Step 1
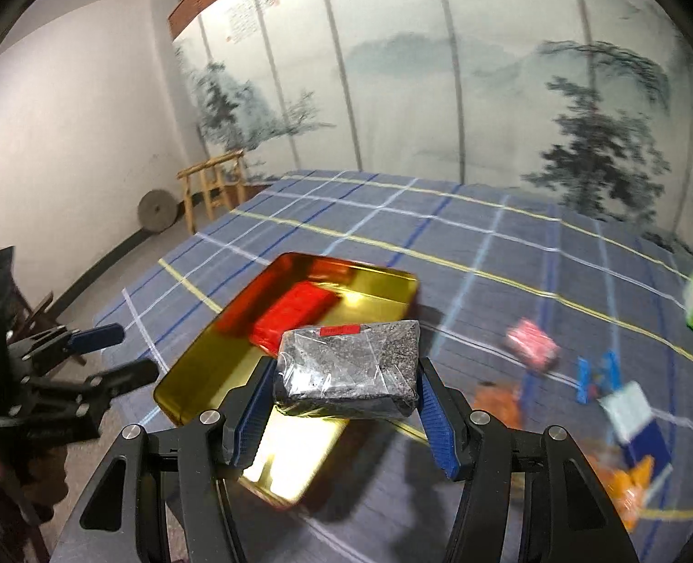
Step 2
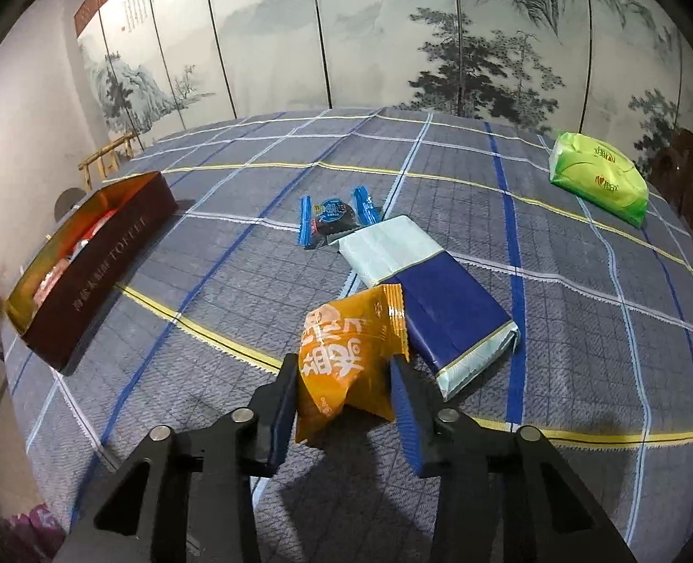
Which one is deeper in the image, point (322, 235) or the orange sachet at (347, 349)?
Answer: point (322, 235)
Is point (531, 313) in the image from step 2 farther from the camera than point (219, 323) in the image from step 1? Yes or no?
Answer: no
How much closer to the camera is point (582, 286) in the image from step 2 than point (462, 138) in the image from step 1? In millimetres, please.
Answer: 755
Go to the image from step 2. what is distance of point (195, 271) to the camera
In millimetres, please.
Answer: 199
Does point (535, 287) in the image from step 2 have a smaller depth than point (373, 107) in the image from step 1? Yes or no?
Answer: yes
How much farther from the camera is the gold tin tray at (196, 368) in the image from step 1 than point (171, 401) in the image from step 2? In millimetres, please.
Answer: 125
